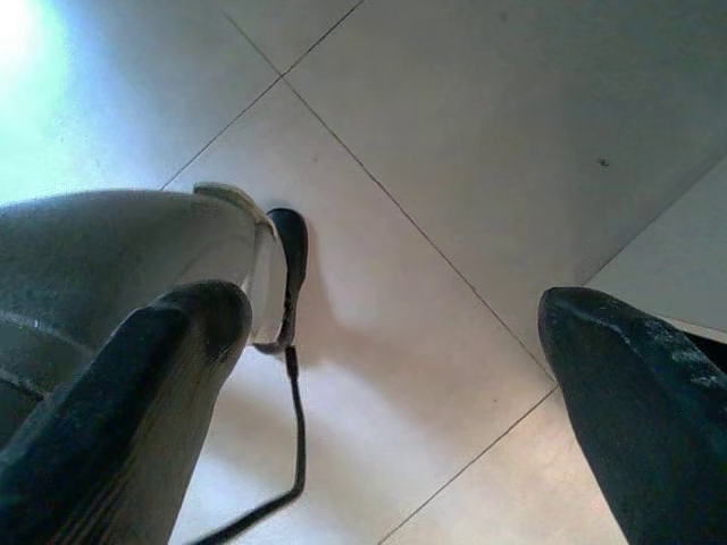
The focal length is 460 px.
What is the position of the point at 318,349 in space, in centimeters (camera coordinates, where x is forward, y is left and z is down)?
(62.4, 6.1, 11.2)

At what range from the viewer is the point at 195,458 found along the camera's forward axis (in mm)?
89

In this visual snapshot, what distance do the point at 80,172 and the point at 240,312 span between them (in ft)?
2.007

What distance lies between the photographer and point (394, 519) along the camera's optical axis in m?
0.659

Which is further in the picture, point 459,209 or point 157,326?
point 459,209

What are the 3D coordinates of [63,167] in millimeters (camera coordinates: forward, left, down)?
(591, 388, -128)

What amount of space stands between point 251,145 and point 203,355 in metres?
0.548

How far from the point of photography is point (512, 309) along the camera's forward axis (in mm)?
626

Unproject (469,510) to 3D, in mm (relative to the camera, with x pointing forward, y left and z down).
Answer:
(659, -153, 351)

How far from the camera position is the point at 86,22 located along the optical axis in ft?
1.868

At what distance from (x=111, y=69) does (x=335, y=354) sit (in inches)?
18.25

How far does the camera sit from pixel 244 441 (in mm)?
632

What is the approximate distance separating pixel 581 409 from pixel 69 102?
68.6 cm

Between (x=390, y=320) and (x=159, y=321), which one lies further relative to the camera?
(x=390, y=320)

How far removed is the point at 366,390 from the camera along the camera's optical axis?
0.634 m

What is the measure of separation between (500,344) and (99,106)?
61.1 cm

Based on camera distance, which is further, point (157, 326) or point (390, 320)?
point (390, 320)

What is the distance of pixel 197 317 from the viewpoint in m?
0.078

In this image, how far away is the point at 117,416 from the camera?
0.191 feet

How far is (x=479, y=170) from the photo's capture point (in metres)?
0.600

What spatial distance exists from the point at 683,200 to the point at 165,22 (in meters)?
0.678
